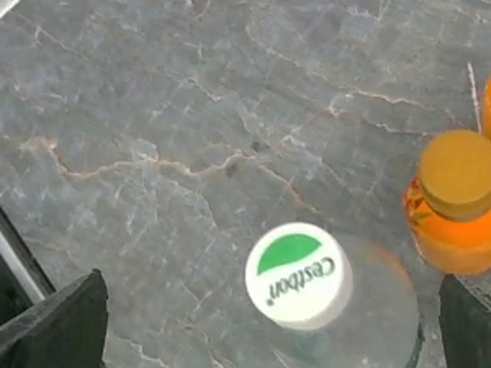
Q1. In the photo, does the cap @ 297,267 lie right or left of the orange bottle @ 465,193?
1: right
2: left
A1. 2

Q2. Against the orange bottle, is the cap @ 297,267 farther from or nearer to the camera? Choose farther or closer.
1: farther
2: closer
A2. 2

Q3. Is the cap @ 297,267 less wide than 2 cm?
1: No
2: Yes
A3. 1

